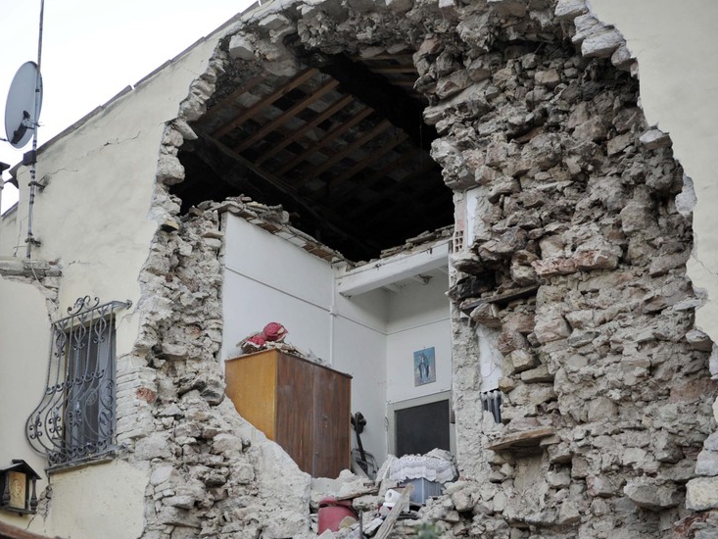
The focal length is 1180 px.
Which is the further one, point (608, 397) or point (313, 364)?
point (313, 364)

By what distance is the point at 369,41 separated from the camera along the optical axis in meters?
10.5

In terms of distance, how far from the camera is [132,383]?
1025 cm

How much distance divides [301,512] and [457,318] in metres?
2.12

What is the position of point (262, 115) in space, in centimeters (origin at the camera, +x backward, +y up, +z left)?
(-1217, 159, 100)

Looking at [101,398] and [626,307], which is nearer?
[626,307]

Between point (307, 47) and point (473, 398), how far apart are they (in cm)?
364

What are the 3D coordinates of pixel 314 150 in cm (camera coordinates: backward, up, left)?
(-1285, 129, 48)

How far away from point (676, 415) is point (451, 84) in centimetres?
354

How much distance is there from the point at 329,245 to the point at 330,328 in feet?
5.87

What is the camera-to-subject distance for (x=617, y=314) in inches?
337

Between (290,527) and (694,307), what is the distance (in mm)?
3928

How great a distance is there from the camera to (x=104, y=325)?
35.0 feet

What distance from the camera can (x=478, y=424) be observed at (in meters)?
9.22

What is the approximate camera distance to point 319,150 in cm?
1286

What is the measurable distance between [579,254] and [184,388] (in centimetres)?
380

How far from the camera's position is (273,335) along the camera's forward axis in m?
11.2

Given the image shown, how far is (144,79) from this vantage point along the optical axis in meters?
11.4

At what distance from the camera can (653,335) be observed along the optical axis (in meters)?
8.24

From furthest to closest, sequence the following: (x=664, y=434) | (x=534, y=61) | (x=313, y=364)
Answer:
1. (x=313, y=364)
2. (x=534, y=61)
3. (x=664, y=434)

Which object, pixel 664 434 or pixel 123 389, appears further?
pixel 123 389

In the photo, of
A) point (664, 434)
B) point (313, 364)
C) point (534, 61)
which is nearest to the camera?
point (664, 434)

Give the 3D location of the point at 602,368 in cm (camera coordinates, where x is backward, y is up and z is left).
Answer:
(-843, -71, -173)
